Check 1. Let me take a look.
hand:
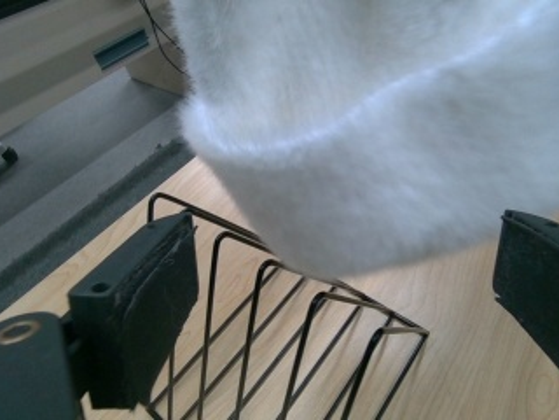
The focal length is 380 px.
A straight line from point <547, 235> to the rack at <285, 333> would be 30 cm long.
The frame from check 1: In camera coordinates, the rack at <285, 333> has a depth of 35 cm.
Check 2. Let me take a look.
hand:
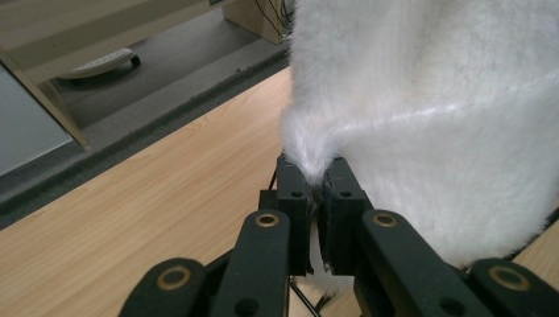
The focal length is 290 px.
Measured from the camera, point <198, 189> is 35 cm away.
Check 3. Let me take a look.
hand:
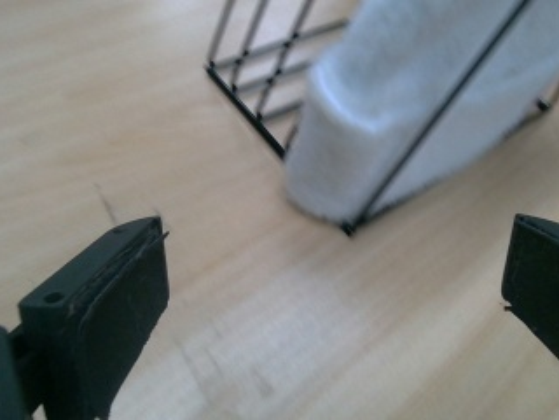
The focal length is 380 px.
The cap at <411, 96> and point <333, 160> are 4 cm apart.
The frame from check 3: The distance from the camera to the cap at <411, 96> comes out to 15 cm.
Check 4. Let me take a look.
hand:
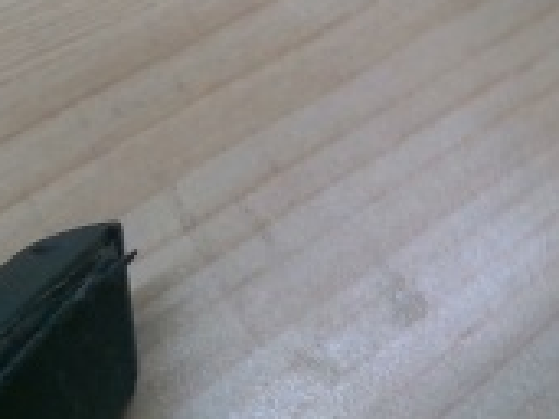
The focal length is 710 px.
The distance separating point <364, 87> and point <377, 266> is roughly 3 cm.
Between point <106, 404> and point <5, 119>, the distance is 6 cm.
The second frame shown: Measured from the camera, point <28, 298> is 28 cm away.
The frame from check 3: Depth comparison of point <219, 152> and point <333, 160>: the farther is point <219, 152>.
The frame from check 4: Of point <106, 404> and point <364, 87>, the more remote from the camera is point <364, 87>.
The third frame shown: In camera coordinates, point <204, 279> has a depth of 19 cm.
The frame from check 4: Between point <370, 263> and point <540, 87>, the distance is 5 cm.
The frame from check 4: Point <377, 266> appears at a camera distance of 11 cm.
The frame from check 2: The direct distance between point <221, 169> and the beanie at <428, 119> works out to 30 cm.
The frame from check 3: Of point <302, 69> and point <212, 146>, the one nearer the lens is point <212, 146>.
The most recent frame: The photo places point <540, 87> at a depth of 12 cm.
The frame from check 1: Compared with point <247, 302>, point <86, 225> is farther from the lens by 97 cm.
